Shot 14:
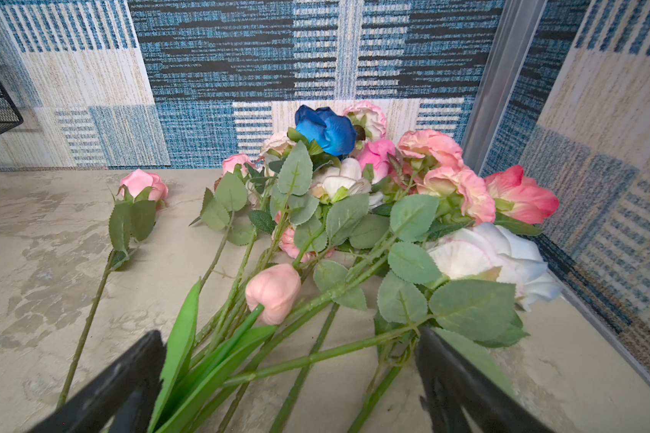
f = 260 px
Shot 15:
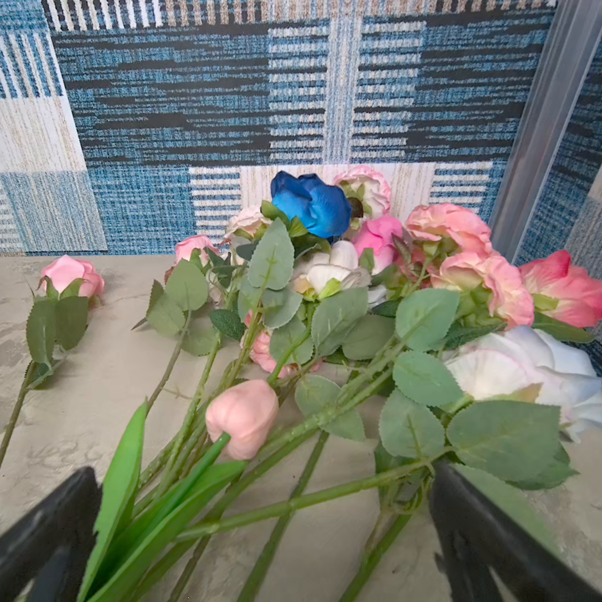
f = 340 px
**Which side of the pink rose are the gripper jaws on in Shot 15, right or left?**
Left

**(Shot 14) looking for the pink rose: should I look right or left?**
Right

